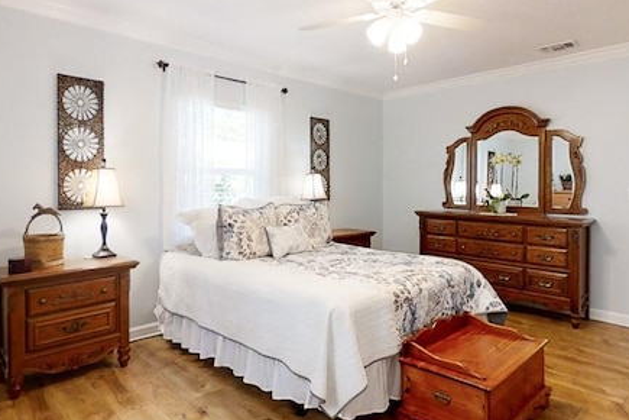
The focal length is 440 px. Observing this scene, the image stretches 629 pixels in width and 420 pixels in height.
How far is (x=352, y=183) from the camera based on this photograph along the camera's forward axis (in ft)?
17.7

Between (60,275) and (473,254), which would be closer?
(60,275)

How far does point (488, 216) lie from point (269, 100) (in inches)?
95.2

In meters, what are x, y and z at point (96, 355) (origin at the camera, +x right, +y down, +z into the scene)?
(-1.40, 0.93, 2.88)

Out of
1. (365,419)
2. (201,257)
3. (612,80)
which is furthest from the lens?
(612,80)

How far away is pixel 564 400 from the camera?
2510mm

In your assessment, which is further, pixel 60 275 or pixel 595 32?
pixel 595 32

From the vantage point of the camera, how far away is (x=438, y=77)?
4903 millimetres

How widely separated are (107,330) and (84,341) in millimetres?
147

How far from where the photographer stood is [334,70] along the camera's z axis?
4.68 meters

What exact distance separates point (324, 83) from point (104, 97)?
241cm

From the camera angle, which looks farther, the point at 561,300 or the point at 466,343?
the point at 561,300

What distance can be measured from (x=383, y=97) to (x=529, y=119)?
1910 millimetres

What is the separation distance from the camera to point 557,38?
3.62 metres

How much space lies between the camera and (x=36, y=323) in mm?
2644

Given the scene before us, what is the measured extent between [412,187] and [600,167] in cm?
203

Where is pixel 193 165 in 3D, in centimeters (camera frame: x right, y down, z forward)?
(-103, -38, 380)

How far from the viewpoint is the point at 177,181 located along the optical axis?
146 inches

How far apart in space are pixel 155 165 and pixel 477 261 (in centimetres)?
314

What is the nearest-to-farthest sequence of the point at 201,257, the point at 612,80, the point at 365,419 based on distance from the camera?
the point at 365,419
the point at 201,257
the point at 612,80

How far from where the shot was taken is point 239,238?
321cm

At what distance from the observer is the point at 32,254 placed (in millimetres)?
2754

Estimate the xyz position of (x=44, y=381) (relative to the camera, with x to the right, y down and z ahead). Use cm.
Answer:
(-169, 107, 282)
